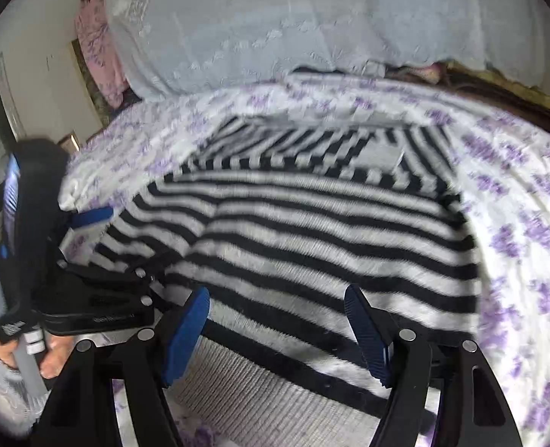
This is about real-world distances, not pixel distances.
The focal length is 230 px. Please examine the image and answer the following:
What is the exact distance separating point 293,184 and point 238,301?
0.471 feet

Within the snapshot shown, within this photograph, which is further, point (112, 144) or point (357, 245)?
point (112, 144)

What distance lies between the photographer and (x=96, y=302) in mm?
104

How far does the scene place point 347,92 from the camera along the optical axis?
42.3cm

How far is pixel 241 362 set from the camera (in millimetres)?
125

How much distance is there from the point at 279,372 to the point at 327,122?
36.8 centimetres

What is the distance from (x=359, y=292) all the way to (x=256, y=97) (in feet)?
1.786

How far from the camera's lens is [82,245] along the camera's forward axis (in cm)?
24.6

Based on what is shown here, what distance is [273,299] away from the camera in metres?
0.151

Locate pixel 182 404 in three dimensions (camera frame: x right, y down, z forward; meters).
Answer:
(-0.059, 0.114, 0.106)

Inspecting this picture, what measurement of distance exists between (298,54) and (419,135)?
1.696ft

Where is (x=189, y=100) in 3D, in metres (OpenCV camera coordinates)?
(-0.297, -0.427, 0.689)

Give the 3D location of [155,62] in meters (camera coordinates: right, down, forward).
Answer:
(-0.518, -0.692, 0.729)

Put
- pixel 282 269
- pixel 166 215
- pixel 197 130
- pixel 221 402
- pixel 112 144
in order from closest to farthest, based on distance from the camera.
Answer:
pixel 221 402, pixel 282 269, pixel 166 215, pixel 197 130, pixel 112 144

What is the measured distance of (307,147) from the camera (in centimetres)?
28.8

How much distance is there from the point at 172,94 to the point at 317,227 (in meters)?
0.992

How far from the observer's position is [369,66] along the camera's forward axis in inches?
19.95

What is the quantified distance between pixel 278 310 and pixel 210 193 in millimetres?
180

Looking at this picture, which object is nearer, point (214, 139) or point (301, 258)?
point (301, 258)

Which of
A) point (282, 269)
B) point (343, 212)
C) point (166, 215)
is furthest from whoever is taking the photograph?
point (166, 215)

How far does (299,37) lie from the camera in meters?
0.533

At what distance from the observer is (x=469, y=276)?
13.0 centimetres

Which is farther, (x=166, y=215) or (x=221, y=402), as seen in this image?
(x=166, y=215)
